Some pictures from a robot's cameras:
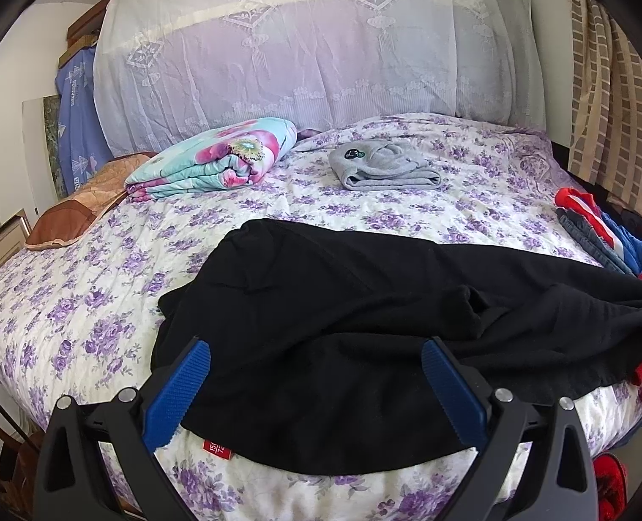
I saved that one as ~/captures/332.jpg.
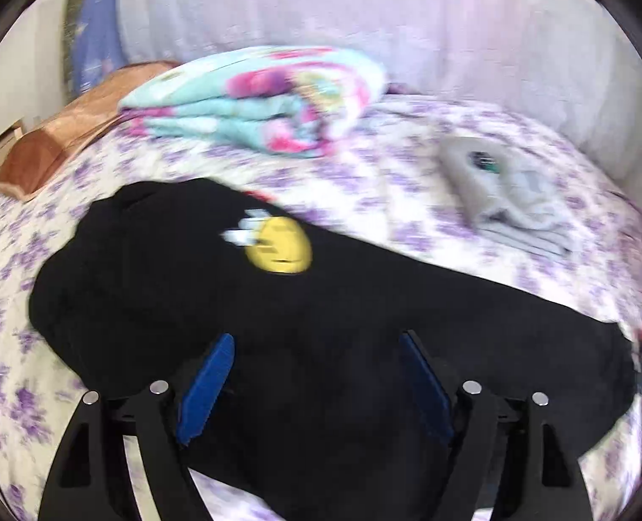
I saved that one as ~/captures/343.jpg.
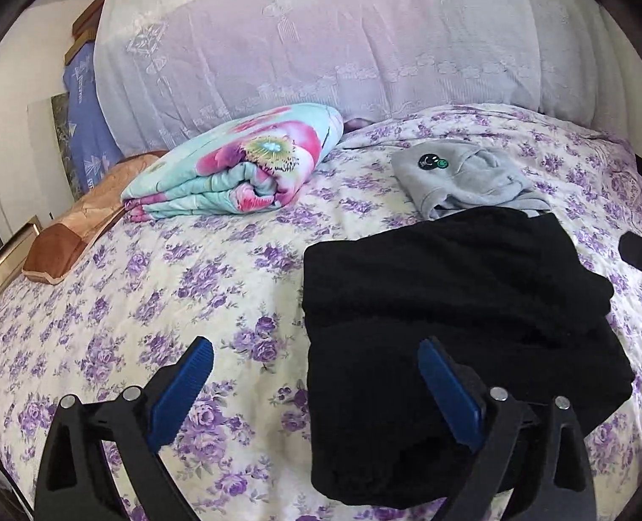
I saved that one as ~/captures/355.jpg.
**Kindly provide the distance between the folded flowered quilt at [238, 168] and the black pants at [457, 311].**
345 millimetres

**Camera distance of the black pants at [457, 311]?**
152 millimetres

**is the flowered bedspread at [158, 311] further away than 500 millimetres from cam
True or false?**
false

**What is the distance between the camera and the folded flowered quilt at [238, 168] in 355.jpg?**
361 millimetres

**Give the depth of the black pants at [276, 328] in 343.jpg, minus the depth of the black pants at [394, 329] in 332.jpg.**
-45 millimetres

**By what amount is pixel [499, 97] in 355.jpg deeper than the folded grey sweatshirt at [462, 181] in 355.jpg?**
121 millimetres

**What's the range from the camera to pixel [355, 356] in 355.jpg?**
145 millimetres

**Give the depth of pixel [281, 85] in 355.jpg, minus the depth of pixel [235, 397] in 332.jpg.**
443 millimetres

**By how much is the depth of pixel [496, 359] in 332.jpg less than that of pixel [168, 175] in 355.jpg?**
264 millimetres

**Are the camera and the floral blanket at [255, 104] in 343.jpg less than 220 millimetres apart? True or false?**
false

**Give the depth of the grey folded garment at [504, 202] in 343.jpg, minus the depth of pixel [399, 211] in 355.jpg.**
-93 millimetres

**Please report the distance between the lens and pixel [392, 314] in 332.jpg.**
193 millimetres

